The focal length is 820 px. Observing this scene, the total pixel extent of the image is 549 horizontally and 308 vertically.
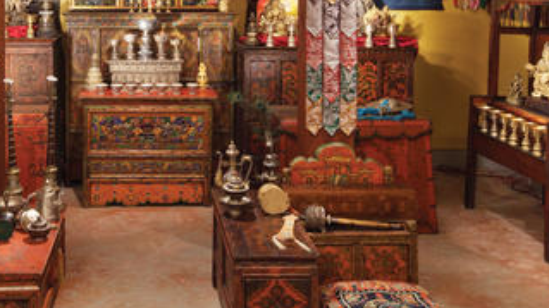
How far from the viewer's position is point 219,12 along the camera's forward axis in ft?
30.7

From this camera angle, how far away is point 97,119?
26.9ft

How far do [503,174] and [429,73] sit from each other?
5.25 feet

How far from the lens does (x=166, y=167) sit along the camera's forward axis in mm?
8418

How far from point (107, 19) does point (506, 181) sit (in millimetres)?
4936

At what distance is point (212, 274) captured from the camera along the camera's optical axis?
6.31 meters

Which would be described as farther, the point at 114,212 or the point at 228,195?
the point at 114,212

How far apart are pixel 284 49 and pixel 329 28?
233cm

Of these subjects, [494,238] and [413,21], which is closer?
[494,238]

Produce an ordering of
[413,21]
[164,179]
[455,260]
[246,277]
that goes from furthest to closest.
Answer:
[413,21]
[164,179]
[455,260]
[246,277]

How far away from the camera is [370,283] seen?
5377 millimetres

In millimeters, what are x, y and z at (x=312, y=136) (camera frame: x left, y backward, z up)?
(-313, -7219, 154)

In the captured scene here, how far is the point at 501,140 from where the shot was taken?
26.8 feet

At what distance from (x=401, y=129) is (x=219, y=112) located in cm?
241

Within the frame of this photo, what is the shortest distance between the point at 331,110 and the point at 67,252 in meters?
2.56

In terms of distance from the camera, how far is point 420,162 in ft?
25.9

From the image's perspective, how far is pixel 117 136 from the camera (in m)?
8.30

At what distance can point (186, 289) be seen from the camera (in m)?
6.09

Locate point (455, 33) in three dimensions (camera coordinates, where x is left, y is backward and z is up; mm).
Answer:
(-2251, -10760, 1540)

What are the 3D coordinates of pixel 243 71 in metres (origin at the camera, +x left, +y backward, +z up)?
(0.36, -9.31, 0.94)

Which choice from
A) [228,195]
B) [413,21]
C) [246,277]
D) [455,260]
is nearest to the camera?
[246,277]

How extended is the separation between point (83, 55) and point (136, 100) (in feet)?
4.03

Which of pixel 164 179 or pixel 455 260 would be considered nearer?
pixel 455 260
